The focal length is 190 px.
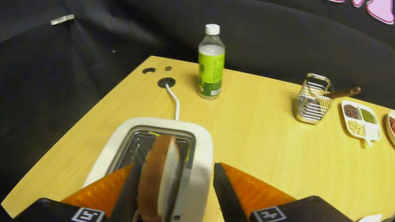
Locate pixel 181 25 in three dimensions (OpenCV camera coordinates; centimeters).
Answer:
(-5.0, -32.1, 55.7)

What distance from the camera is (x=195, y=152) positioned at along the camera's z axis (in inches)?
7.39

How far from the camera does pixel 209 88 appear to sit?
1.559 feet

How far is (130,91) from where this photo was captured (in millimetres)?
523

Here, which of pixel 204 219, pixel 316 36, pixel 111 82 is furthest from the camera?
pixel 111 82

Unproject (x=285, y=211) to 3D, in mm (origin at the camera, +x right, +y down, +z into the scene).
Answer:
(44, 58, 73)

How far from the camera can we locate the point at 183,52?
2.117ft

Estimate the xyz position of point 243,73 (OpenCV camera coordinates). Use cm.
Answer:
(15.3, -14.1, 60.0)

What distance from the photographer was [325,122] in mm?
432

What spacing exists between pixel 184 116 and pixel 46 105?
23.03 inches

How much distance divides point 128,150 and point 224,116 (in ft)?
0.996

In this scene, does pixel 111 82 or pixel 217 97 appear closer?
pixel 217 97

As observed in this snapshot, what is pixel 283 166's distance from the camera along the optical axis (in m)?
0.352

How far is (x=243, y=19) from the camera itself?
0.484m

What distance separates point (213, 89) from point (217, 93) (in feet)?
0.075

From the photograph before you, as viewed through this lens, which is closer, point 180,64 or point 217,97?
point 217,97

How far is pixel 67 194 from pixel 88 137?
0.167 meters

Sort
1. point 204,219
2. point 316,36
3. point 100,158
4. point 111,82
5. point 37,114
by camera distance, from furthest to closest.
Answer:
point 111,82, point 37,114, point 316,36, point 204,219, point 100,158

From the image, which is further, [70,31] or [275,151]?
[70,31]

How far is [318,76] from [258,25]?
0.245m

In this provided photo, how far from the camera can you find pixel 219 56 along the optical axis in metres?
0.413

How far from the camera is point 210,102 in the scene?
19.47 inches

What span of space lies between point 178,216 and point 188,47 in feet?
1.965
